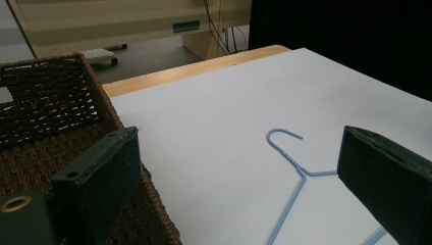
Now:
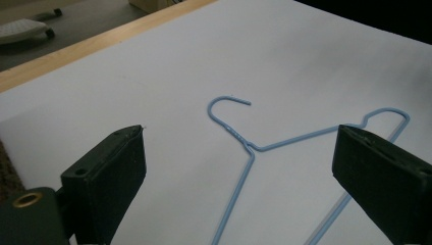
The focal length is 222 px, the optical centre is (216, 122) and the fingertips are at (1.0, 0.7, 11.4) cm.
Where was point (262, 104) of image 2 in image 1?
[312, 140]
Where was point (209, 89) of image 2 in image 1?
[267, 121]
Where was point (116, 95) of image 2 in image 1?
[193, 114]
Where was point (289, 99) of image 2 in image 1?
[336, 139]
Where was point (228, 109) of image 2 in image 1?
[284, 139]
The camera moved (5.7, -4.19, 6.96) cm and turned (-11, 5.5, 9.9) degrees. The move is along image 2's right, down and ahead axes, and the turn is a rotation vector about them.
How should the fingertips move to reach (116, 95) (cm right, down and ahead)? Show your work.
Same point in image 1: (193, 114)
Lens distortion: small
Corrected for the turn = (193, 114) rotated by (11, -5.5, -9.9) degrees = (166, 76)
Parallax in x = 166 - 116 = 50 px
Pixels from centre = 166 - 216 = -50 px
Depth = (focal length * move right - pixels from centre * move ahead) / parallax = (222 * 5.7 - (-50) * 6.96) / 50 = (1265.4 - (-348)) / 50 = 1613.4 / 50 = 32.3 cm
Right of the camera = (x - centre x) * depth / focal length = (116 - 216) * 32.3 / 222 = -14.5 cm
Down from the camera = (y - centre y) * depth / focal length = (95 - 122) * 32.3 / 222 = -3.9 cm
Offset = (right, down, depth) - fingertips = (-14.5, -3.9, 32.3) - (1.0, 0.7, 11.4) = (-15.5, -4.6, 20.9) cm
Between the fingers? no
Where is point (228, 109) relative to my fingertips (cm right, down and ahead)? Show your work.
Same point in image 1: (284, 139)
Lens distortion: small
Corrected for the turn = (284, 139) rotated by (11, -5.5, -9.9) degrees = (260, 87)
Parallax in x = 260 - 228 = 32 px
Pixels from centre = 260 - 216 = 44 px
Depth = (focal length * move right - pixels from centre * move ahead) / parallax = (222 * 5.7 - 44 * 6.96) / 32 = (1265.4 - 306.24) / 32 = 959.16 / 32 = 30.0 cm
Right of the camera = (x - centre x) * depth / focal length = (228 - 216) * 30.0 / 222 = 1.6 cm
Down from the camera = (y - centre y) * depth / focal length = (109 - 122) * 30.0 / 222 = -1.8 cm
Offset = (right, down, depth) - fingertips = (1.6, -1.8, 30.0) - (1.0, 0.7, 11.4) = (0.6, -2.5, 18.6) cm
Between the fingers? no
